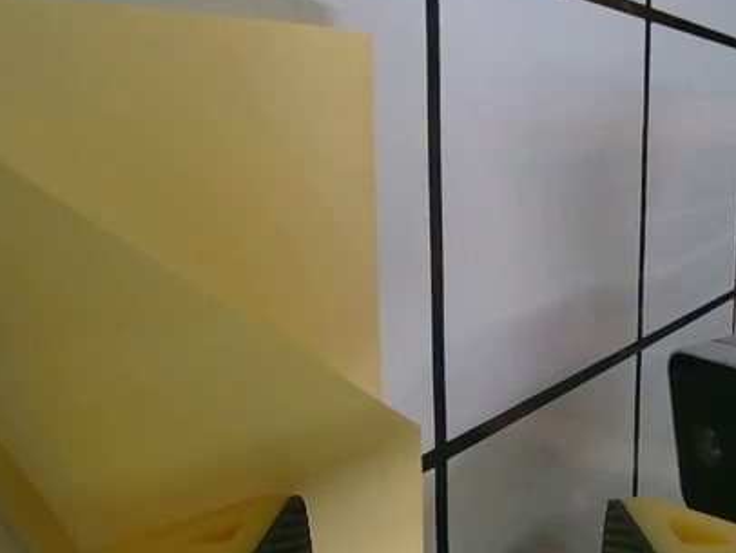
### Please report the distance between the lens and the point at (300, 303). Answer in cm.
11

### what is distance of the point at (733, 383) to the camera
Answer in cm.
14

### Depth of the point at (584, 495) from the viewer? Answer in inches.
8

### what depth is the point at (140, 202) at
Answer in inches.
4

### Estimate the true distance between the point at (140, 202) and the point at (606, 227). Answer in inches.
5

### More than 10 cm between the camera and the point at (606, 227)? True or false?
True

